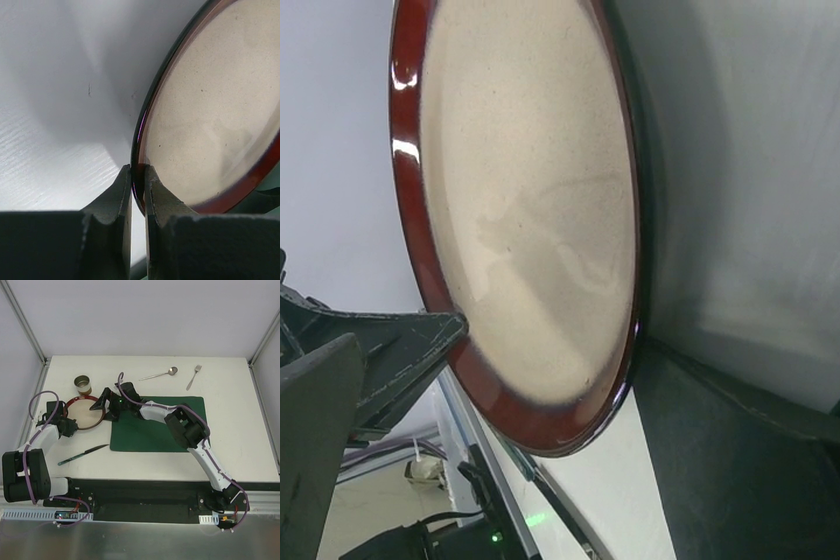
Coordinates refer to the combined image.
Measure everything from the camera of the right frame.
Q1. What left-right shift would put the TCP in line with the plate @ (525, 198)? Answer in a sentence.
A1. The sideways correction needed to align the end effector with the plate @ (525, 198) is 0.012 m to the right.

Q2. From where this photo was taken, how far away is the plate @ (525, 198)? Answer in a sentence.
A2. From where the picture was taken, the plate @ (525, 198) is about 0.175 m away.

